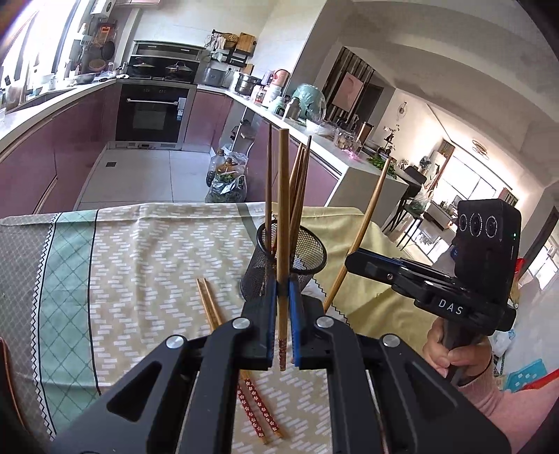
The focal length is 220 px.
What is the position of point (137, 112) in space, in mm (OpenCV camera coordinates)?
(-1562, -1234, 1713)

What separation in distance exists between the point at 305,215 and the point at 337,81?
376.0cm

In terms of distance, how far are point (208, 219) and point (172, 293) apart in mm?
173

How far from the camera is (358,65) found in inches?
119.56

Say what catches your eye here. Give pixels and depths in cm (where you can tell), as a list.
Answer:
- patterned cloth (147,279): 24.9 cm
- black mesh holder (290,258)
- oven (150,115): 182.9 cm
- wooden chopstick (283,210)

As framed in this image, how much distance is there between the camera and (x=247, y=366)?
0.069 m

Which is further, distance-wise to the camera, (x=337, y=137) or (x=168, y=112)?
(x=168, y=112)

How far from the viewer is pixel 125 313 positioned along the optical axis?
0.197 meters

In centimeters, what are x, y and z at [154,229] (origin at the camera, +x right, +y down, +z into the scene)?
(-21.0, 0.6, 31.4)

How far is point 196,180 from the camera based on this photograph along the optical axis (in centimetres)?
193.9

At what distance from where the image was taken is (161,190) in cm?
162.1

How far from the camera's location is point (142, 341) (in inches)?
7.18

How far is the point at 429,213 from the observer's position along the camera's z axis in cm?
413.9

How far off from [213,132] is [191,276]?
2524 millimetres

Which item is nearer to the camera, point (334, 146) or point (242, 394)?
point (242, 394)

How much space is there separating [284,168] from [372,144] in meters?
2.777

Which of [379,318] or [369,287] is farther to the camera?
[369,287]

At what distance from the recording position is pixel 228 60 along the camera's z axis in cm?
218.9
